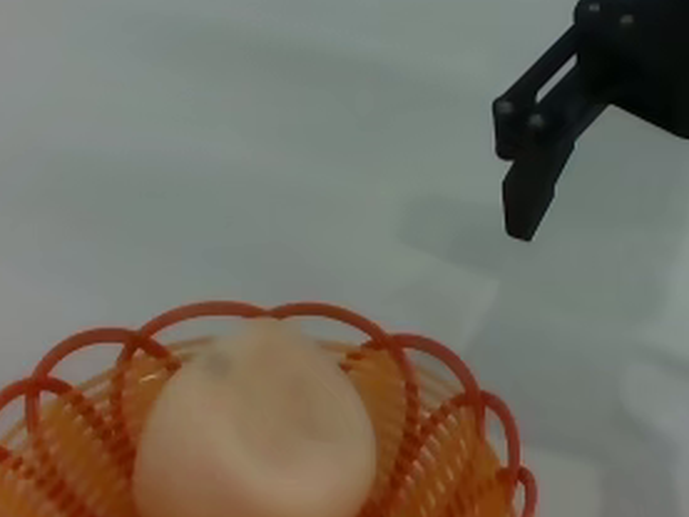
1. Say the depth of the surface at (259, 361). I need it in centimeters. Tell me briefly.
Around 39.9 cm.
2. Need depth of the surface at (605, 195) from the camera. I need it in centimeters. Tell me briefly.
The surface at (605, 195) sits about 64.1 cm away.
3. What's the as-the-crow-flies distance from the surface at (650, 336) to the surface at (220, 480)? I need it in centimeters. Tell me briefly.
Roughly 22.3 cm.
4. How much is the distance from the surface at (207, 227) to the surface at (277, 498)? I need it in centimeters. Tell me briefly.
I get 21.0 cm.
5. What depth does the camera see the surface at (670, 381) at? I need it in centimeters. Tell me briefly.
Depth: 52.0 cm.
